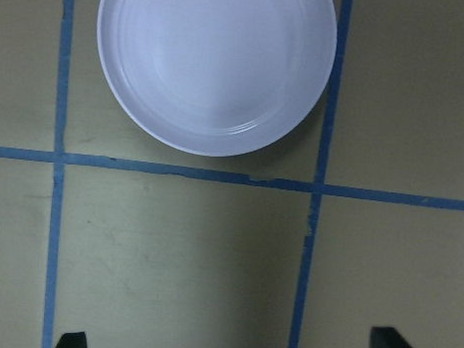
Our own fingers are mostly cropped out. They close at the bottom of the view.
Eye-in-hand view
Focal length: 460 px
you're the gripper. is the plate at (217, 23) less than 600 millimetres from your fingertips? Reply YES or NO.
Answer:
YES
